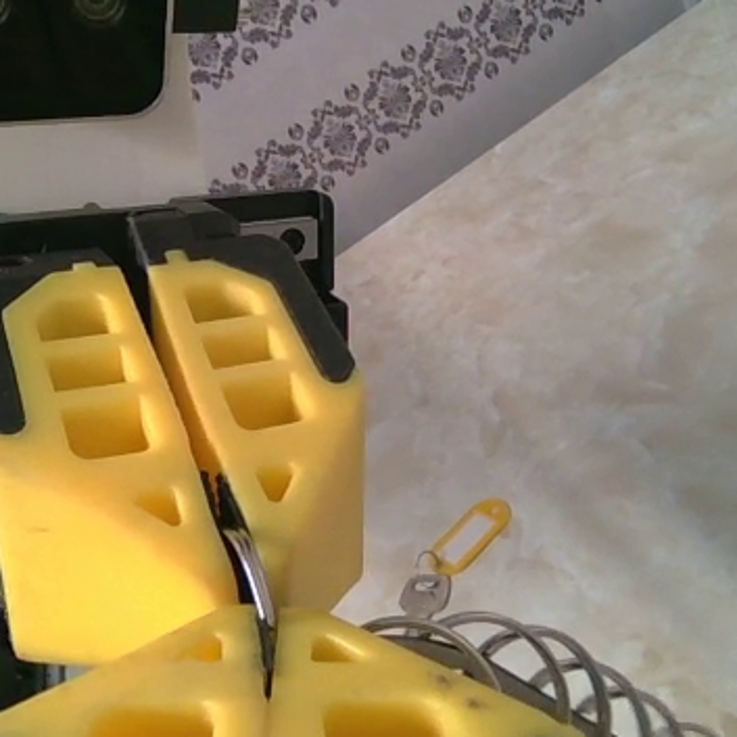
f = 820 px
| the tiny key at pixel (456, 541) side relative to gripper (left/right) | Right |
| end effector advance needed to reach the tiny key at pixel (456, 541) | 9.9 inches |
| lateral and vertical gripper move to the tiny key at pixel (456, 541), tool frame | 3.7 inches right / 7.5 inches down |
